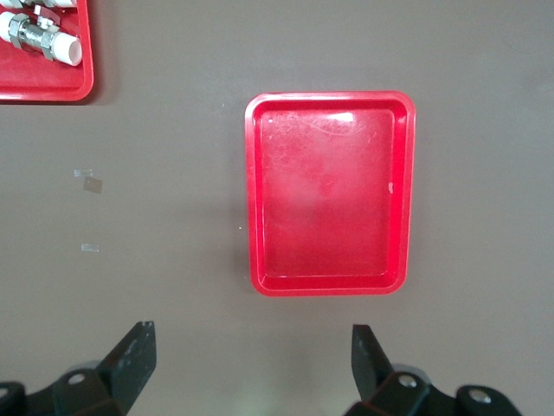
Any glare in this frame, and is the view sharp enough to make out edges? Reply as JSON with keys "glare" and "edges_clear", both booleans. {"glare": true, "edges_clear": true}
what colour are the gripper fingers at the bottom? Black
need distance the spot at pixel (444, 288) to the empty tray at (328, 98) 15.4 inches.
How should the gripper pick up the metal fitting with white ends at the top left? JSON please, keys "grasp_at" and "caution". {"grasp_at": "the metal body, across its width", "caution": "avoid knocking the small handle or bumping the tray rim"}
